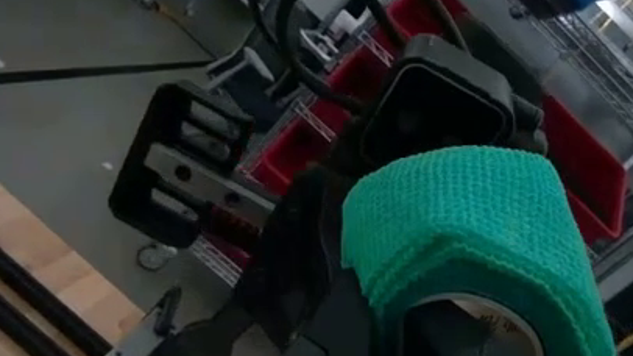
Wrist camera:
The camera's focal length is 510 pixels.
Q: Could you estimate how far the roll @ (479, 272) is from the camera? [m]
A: It's roughly 0.08 m from the lens.
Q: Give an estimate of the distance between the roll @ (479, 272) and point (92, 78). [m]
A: Best guess: 3.21 m.
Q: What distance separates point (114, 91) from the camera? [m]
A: Estimated at 3.02 m.
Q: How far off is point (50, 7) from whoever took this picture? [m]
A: Roughly 3.27 m.
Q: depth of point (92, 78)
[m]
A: It's 2.96 m away.
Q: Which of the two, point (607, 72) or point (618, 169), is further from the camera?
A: Point (607, 72) is deeper.
